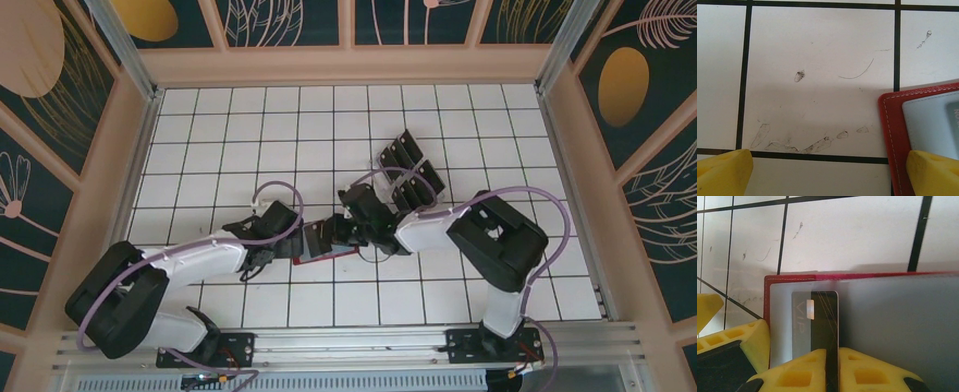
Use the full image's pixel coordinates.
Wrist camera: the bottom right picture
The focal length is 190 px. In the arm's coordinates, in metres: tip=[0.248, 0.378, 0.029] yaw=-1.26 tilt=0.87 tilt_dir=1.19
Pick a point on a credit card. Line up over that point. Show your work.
Credit card: pixel (824, 320)
Spot straight below the gripper: (852, 350)
Error right in the image ≈ -0.008 m
Error up in the image ≈ 0.017 m
Image right, in the arm's axes = (cos(yaw), sin(yaw)) = (cos(-1.26), sin(-1.26)) = (0.306, -0.952)
Image up, in the arm's axes = (-sin(yaw), cos(yaw)) = (0.952, 0.306)
Move = error right × image right + error up × image up = -0.008 × (0.306, -0.952) + 0.017 × (0.952, 0.306) = (0.014, 0.013) m
Goal = tip + move = (0.248, 0.378) + (0.014, 0.013) = (0.262, 0.391) m
Distance to move = √(0.014² + 0.013²) = 0.019 m
Lined up already (within 0.02 m)? 0.019 < 0.02, so yes
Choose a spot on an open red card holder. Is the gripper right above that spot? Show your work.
Open red card holder: pixel (900, 325)
Spot straight below the gripper: (852, 350)
Error right in the image ≈ 0.031 m
Error up in the image ≈ 0.017 m
Image right, in the arm's axes = (cos(yaw), sin(yaw)) = (cos(-1.26), sin(-1.26)) = (0.306, -0.952)
Image up, in the arm's axes = (-sin(yaw), cos(yaw)) = (0.952, 0.306)
Move = error right × image right + error up × image up = 0.031 × (0.306, -0.952) + 0.017 × (0.952, 0.306) = (0.026, -0.024) m
Goal = tip + move = (0.248, 0.378) + (0.026, -0.024) = (0.274, 0.354) m
Distance to move = √(0.026² + (-0.024)²) = 0.035 m
Lined up (within 0.02 m)? 0.035 ≥ 0.02, so no
